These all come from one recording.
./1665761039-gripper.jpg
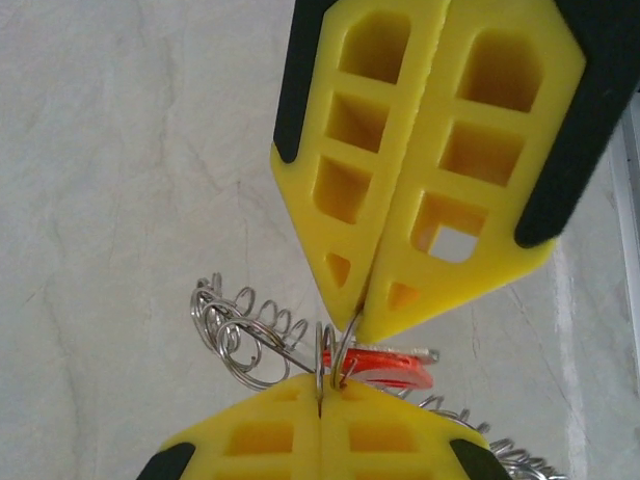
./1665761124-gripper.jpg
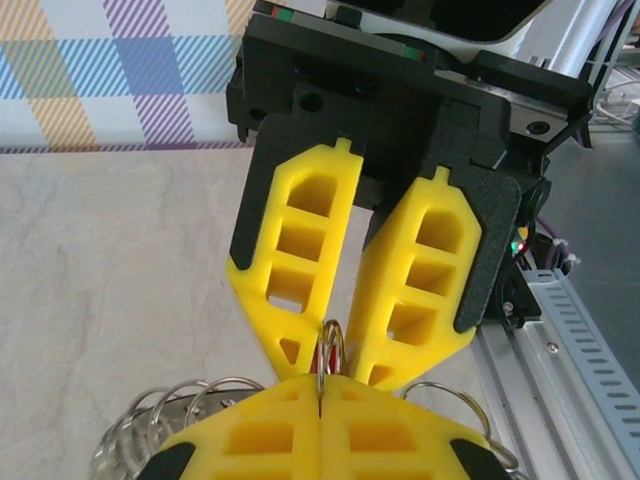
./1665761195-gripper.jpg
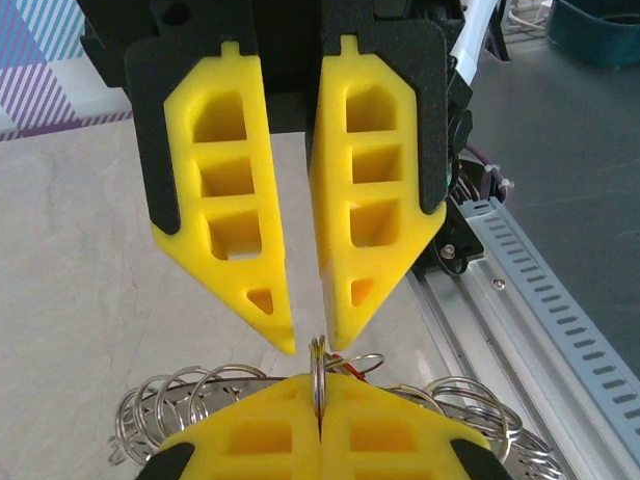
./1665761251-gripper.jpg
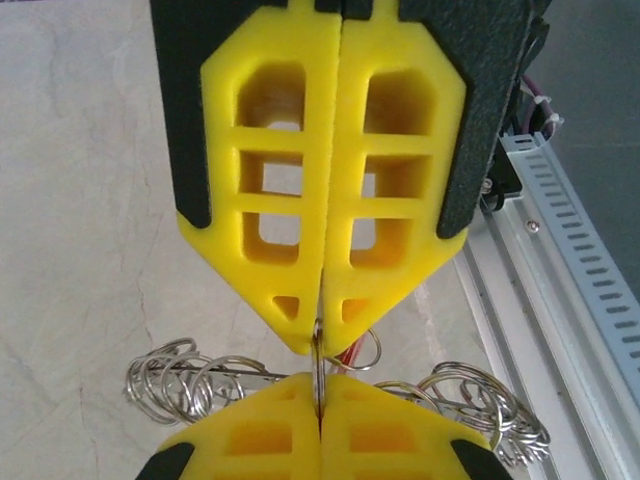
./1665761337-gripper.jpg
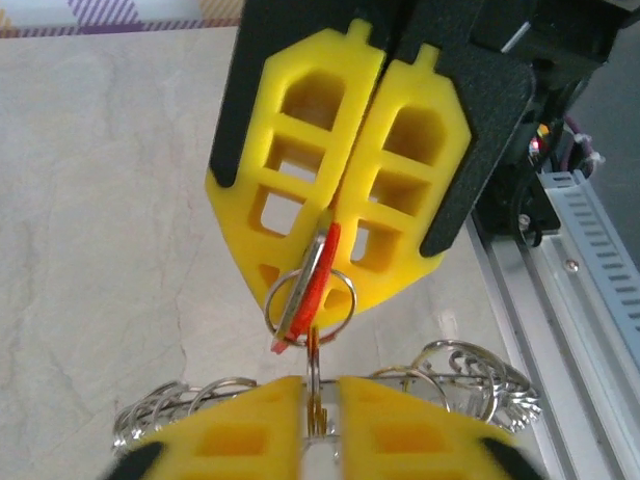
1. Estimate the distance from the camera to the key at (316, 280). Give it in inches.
About 3.2 inches.
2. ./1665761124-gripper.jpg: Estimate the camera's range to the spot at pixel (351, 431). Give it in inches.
About 2.7 inches.
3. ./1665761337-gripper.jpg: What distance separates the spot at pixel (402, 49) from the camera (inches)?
About 2.9 inches.
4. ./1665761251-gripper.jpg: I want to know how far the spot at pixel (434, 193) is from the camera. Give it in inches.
About 2.7 inches.
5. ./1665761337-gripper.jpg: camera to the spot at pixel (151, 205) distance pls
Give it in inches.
About 14.8 inches.
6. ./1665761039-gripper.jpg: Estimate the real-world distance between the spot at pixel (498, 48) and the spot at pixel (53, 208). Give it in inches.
About 16.2 inches.
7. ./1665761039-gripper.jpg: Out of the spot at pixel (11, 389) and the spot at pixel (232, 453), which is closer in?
The spot at pixel (232, 453).
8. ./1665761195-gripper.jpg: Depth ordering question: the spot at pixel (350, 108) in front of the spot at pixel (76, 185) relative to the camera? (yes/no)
Yes.
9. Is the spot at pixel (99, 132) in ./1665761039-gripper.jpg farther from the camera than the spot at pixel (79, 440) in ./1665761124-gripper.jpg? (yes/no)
Yes.
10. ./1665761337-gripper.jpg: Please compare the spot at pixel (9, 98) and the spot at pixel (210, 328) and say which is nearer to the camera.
The spot at pixel (210, 328).
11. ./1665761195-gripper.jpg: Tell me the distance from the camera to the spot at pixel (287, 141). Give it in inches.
About 20.4 inches.
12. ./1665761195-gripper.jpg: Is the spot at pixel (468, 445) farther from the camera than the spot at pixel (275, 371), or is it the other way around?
The spot at pixel (275, 371).
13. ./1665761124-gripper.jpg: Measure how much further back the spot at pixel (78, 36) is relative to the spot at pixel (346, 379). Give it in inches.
About 20.6 inches.
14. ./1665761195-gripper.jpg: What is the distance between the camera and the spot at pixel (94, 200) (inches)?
About 18.3 inches.
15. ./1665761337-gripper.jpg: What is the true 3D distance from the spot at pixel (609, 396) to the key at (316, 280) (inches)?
About 11.8 inches.
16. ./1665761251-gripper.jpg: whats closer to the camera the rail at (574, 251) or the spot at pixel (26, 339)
The spot at pixel (26, 339).
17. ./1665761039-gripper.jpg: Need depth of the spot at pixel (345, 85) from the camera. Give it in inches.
About 2.6 inches.
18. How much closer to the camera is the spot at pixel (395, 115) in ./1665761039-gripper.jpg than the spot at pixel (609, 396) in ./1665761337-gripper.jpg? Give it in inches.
8.5 inches.
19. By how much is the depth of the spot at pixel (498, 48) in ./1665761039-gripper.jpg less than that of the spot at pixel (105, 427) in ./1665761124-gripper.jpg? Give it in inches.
10.6 inches.
